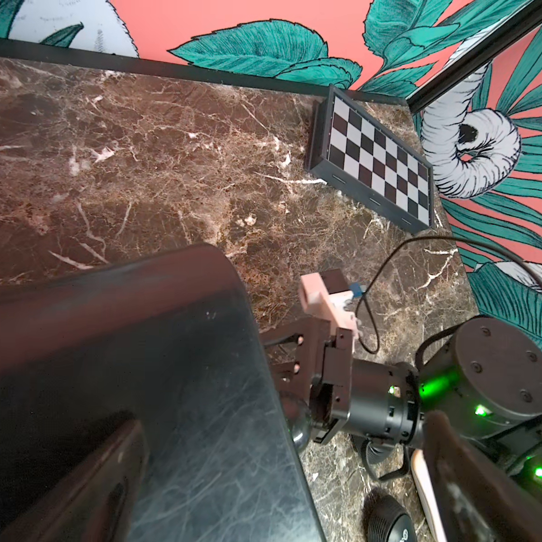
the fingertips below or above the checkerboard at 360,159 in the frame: below
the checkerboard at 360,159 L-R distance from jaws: right 0.12 m
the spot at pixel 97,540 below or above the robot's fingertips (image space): below
